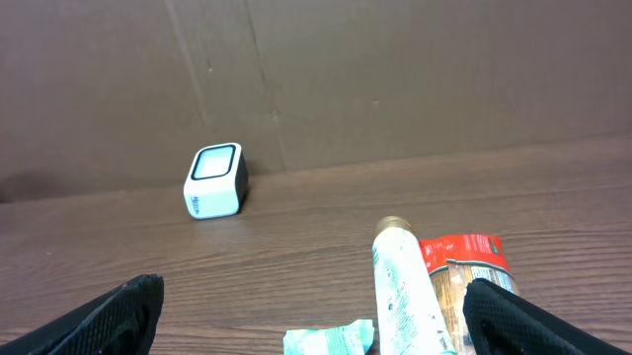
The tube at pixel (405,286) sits 27 cm from the camera.
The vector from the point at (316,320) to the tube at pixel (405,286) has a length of 10 cm.
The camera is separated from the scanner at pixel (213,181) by 52 cm.
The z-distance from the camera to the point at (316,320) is 31 cm.
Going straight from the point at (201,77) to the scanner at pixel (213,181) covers 22 cm.
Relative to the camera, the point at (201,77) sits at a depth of 61 cm.
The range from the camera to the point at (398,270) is 29 cm.
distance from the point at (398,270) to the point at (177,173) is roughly 57 cm
